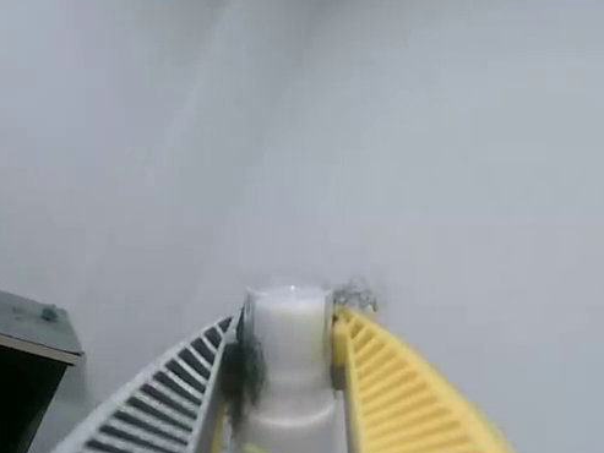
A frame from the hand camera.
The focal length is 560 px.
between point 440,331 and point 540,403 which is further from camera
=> Point 440,331
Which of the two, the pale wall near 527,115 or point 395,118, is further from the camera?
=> Point 395,118
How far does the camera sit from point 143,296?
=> 1386 mm
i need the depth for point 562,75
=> 695 mm
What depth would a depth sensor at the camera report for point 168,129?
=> 1366 mm
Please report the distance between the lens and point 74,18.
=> 1279 mm
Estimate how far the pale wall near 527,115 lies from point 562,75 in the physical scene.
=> 63 mm
